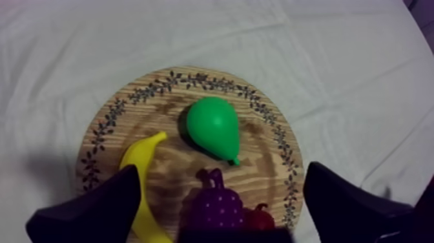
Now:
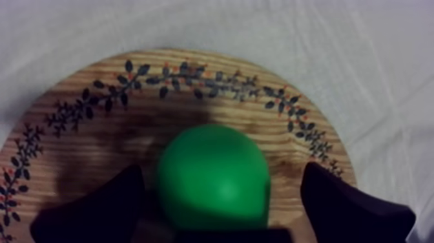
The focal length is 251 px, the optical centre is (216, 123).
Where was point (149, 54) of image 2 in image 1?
[181, 68]
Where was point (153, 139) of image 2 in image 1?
[182, 109]
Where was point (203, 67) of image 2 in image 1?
[206, 75]
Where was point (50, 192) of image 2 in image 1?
[126, 134]
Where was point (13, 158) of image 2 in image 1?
[106, 115]
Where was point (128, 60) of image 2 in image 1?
[171, 70]
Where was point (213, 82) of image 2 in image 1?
[211, 82]
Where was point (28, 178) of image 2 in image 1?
[114, 125]
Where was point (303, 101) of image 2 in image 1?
[258, 93]
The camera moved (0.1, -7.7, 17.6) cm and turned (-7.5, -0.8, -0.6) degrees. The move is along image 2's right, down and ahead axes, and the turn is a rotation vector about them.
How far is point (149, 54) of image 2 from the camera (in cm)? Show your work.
Match in image 1: (181, 68)
Lens distortion: small
With the camera's turn undone = (181, 68) rotated by (7.5, 0.8, 0.6) degrees = (184, 32)
Disparity in x = 184 − 149 = 35 px
Pixels from centre = 184 − 216 = -32 px
Depth = (focal length × move right − pixels from centre × move ahead) ÷ disparity = (251 × 0.1 − (-32) × 17.6) ÷ 35 = (25.1 − (-563.2)) ÷ 35 = 588.3 ÷ 35 = 16.8 cm
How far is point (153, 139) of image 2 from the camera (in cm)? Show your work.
Match in image 1: (182, 109)
Lens distortion: small
With the camera's turn undone = (182, 109) rotated by (7.5, 0.8, 0.6) degrees = (185, 75)
Disparity in y = 75 − 139 = -64 px
Pixels from centre = 75 − 123 = -48 px
Depth = (focal length × move down − pixels from centre × move ahead) ÷ disparity = (251 × (-7.7) − (-48) × 17.6) ÷ (-64) = (-1932.7 − (-844.8)) ÷ (-64) = -1087.9 ÷ (-64) = 17.0 cm
